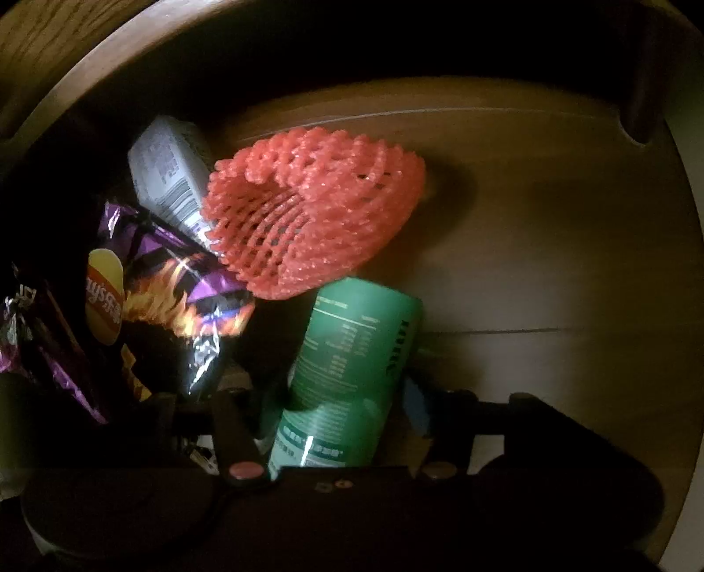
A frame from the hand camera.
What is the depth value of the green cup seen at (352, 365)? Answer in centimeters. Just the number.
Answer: 12.9
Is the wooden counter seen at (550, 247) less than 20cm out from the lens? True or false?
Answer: true
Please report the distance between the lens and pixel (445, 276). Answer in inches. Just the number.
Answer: 6.2
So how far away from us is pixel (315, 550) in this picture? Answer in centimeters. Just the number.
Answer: 3.8
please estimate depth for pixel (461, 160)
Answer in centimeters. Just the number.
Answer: 15.6
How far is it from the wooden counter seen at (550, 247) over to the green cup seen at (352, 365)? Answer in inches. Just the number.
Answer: 4.5
